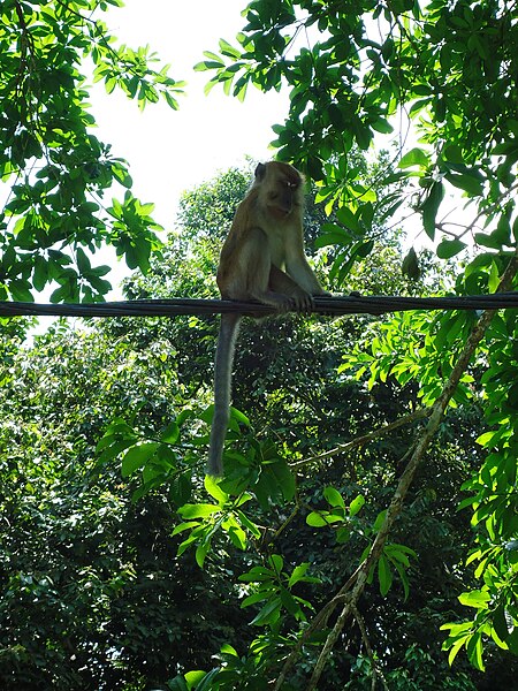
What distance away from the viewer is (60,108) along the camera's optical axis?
4332 millimetres

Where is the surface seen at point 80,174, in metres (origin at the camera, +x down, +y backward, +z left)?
(-0.86, -4.17, 0.90)

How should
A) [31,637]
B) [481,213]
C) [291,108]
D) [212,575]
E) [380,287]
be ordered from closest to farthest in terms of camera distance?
[481,213], [291,108], [31,637], [212,575], [380,287]

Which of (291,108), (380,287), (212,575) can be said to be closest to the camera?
(291,108)

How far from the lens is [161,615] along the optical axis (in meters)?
9.41

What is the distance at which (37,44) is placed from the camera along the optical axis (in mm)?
4582

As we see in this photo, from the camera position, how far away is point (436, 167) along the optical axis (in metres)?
2.59

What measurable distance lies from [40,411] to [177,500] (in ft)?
24.5

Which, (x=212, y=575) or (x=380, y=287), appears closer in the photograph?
(x=212, y=575)

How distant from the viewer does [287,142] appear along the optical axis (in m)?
3.91

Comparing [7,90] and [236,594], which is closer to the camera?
[7,90]

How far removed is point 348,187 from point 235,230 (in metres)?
0.64

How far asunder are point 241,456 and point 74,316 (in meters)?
1.10

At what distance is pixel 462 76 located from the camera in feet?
12.5

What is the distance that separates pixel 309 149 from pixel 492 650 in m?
7.83

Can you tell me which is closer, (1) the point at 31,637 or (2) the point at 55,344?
(1) the point at 31,637

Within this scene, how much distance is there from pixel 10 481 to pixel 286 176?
589 centimetres

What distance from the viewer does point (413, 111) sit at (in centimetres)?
407

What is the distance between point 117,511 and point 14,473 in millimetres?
1313

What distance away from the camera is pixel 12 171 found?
445cm

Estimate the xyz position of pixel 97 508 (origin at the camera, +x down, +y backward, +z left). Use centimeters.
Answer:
(183, -927, 182)

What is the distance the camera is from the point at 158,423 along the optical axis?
32.8 ft

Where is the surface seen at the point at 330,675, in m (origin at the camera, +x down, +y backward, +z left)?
(4.05, -10.15, -0.88)
